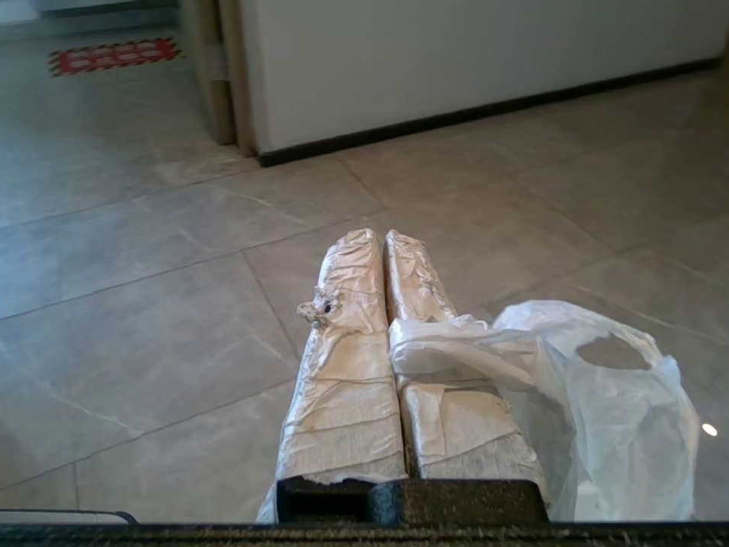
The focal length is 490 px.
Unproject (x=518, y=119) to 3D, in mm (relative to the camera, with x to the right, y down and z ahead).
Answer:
(563, -568, 1841)

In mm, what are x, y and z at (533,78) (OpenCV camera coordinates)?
(625, -726, 1856)

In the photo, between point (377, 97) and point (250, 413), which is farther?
point (377, 97)

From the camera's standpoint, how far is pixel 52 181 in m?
1.434

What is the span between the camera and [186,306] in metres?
1.055

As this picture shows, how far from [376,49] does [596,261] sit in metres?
0.873

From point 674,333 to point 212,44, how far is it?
141.0cm

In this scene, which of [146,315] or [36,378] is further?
[146,315]

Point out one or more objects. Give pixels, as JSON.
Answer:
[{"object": "trash bag", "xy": [578, 394]}]

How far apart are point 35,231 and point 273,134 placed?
712 millimetres

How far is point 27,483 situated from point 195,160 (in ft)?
3.515

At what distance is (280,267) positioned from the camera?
45.89 inches

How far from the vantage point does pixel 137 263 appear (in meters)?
1.156

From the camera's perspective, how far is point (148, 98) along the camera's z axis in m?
1.954

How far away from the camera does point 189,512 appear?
726 millimetres

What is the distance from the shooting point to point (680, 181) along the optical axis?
5.045ft

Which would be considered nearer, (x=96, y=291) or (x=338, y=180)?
(x=96, y=291)

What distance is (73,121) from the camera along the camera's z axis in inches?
69.62
